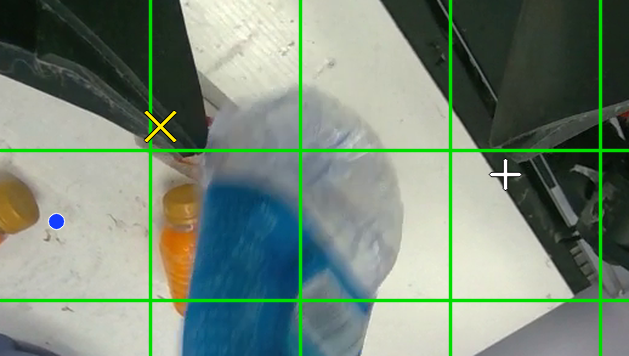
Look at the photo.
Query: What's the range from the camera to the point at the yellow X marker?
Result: 4.7 inches
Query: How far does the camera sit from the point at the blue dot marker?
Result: 18.6 inches
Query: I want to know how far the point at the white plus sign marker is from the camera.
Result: 21.1 inches
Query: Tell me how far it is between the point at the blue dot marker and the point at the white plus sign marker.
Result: 17.0 inches
